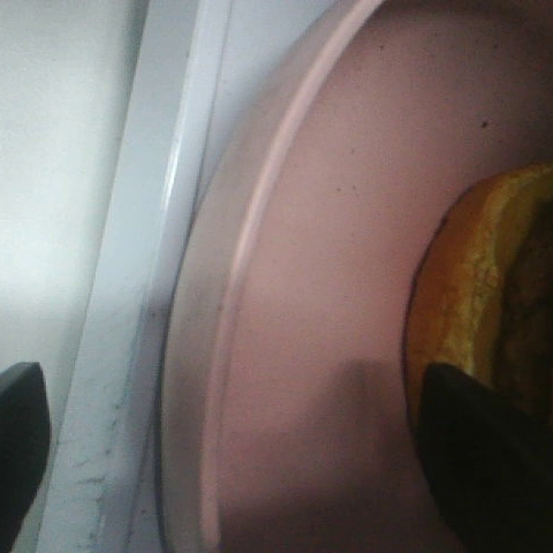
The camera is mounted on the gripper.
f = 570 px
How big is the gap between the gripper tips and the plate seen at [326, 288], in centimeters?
I'd put it at 4.7 cm.

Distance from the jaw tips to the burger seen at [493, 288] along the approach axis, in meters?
Around 0.035 m forward.

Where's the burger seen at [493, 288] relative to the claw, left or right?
That's right.

